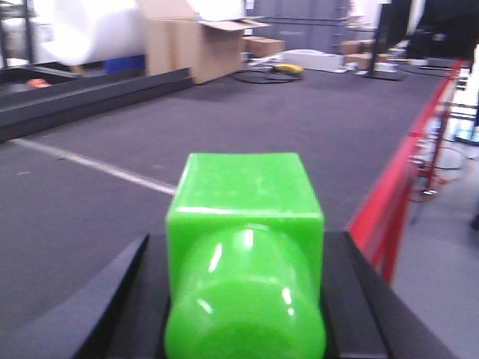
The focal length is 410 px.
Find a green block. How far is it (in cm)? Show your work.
Position in the image: (244, 226)
Endpoints: (168, 255), (322, 255)
Span in pixels = 322 - 168 = 154 px
Real span ≈ 3.5 cm
Depth = focal length × real span / span in pixels = 410 × 3.5 / 154 = 9.3 cm
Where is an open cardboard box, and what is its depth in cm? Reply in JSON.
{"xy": [188, 45], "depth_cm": 160.8}
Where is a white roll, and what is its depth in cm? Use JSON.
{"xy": [106, 21], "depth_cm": 166.6}
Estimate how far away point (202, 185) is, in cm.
10.5
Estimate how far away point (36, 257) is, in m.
0.615
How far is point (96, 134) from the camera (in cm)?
114.1
